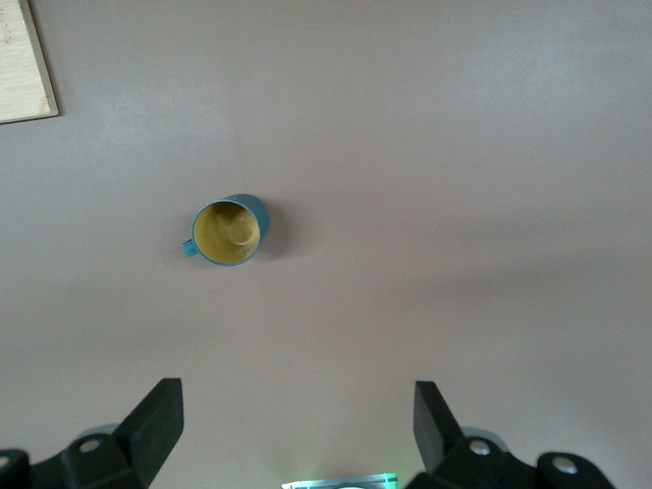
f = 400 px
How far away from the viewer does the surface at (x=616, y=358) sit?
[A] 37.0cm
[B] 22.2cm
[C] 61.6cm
C
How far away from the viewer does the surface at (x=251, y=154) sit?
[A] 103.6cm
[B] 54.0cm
B
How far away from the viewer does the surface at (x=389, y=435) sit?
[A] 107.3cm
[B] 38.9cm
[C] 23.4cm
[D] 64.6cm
D
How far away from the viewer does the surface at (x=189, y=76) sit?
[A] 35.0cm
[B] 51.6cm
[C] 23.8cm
B
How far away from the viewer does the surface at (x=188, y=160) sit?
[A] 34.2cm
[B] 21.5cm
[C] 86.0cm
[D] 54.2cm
D
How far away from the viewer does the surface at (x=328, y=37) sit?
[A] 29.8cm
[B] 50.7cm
B
